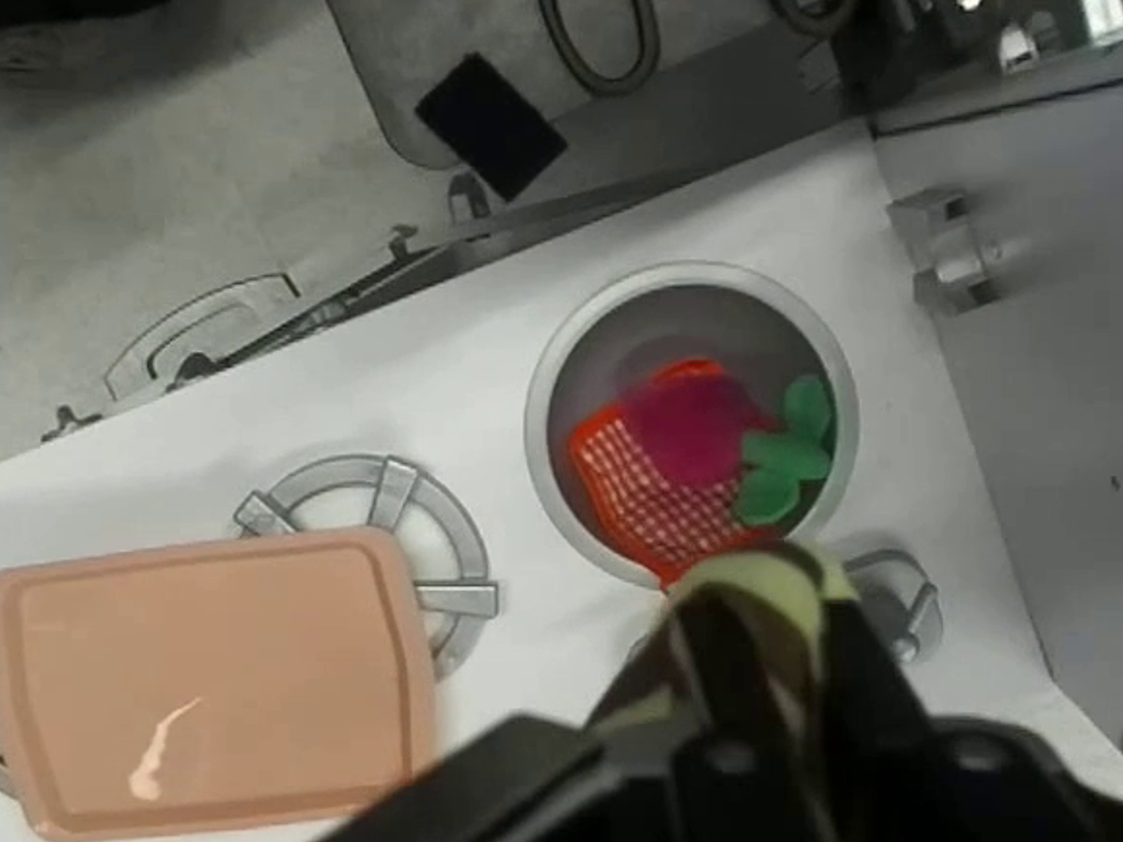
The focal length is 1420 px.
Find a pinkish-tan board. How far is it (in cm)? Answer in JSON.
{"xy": [206, 678], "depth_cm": 72.5}
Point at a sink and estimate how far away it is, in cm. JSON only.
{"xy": [711, 318], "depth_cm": 69.7}
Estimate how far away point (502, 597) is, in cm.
72.9
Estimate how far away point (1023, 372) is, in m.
0.543
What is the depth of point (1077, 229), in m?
0.423
